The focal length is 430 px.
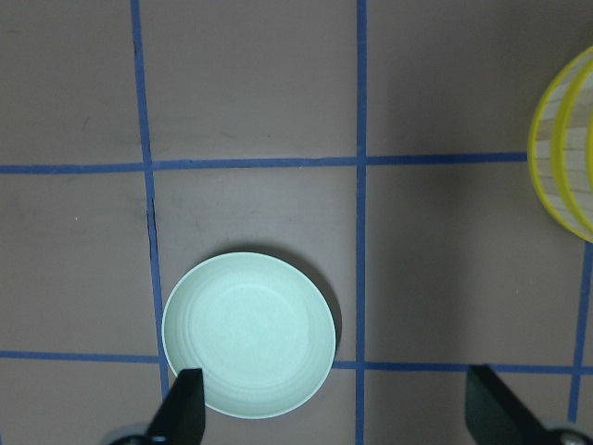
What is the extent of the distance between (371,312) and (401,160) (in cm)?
17.5

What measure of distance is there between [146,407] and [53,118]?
0.369 metres

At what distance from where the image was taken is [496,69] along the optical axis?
0.435 meters

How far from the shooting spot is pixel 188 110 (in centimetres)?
47.5

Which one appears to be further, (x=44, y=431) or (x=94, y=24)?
(x=44, y=431)

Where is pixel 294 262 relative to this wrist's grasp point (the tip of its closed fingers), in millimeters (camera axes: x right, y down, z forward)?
(-19, -11, 331)

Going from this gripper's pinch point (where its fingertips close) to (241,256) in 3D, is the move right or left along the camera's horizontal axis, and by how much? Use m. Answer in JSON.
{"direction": "left", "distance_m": 0.077}

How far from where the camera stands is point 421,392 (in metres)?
0.501

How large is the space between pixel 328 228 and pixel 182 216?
0.169 meters

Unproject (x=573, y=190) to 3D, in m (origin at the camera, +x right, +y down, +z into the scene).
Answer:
(0.232, -0.027, 0.363)

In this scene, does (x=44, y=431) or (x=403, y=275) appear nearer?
(x=403, y=275)

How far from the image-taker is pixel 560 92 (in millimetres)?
396

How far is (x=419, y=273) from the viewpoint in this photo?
47.7 centimetres

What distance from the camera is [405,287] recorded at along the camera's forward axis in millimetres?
482

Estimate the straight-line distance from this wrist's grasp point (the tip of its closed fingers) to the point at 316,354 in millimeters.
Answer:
347

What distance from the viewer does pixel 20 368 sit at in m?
0.553

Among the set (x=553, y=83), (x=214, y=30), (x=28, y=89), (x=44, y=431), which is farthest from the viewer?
(x=44, y=431)

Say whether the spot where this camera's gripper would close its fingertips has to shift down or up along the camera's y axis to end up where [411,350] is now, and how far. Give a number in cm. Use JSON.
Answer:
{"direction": "down", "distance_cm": 9.0}

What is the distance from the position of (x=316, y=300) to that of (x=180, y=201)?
193 millimetres

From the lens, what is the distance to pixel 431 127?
17.76 inches

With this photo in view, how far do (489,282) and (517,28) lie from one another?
0.866ft

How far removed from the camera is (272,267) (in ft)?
1.591

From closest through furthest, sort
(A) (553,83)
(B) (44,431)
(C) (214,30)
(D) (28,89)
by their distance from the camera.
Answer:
(A) (553,83)
(C) (214,30)
(D) (28,89)
(B) (44,431)

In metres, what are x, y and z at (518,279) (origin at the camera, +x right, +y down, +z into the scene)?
(0.238, 0.063, 0.467)

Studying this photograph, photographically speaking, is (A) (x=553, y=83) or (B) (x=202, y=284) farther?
(B) (x=202, y=284)

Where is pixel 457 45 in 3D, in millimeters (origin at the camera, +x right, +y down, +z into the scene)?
(159, -179, 435)

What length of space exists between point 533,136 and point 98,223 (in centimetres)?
48.8
